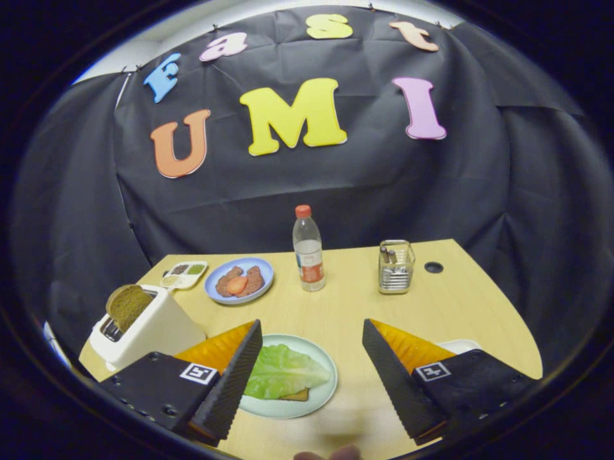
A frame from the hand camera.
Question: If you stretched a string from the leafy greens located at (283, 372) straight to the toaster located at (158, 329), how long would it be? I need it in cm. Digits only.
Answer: 21.4

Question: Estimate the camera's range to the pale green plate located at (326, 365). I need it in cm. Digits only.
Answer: 25.8

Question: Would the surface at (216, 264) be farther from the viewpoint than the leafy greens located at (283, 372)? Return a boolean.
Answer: true

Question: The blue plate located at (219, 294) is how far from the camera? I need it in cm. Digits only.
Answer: 49.4

